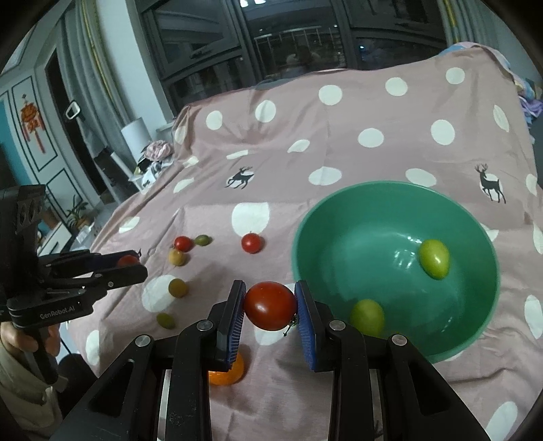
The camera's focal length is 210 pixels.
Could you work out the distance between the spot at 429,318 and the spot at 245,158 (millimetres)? 572
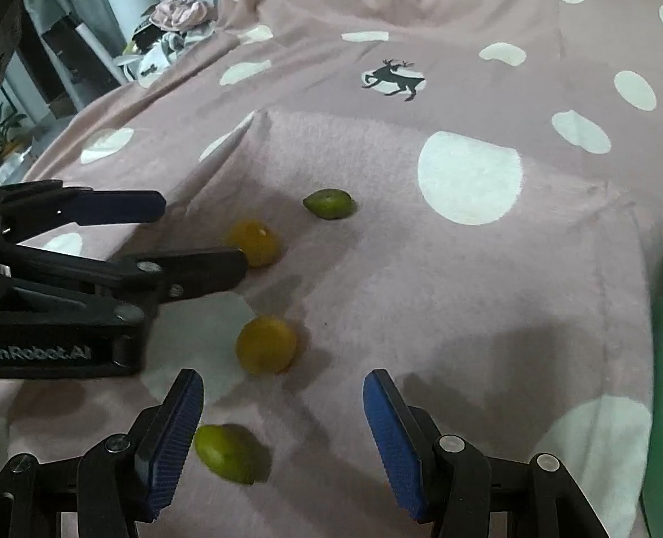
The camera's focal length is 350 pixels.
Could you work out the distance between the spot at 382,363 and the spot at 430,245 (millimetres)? 76
